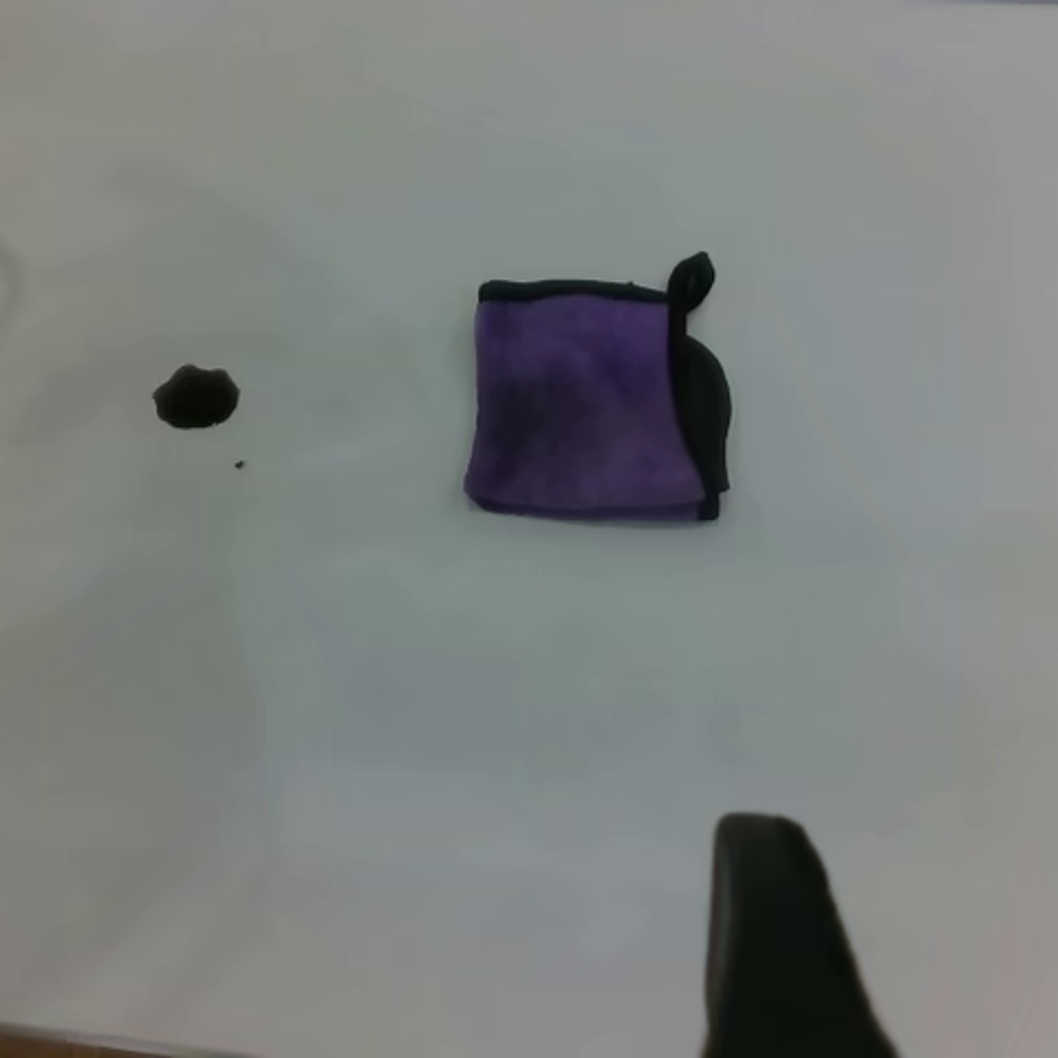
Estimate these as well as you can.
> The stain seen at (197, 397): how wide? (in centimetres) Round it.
4cm
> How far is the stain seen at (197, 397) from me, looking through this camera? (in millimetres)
611mm
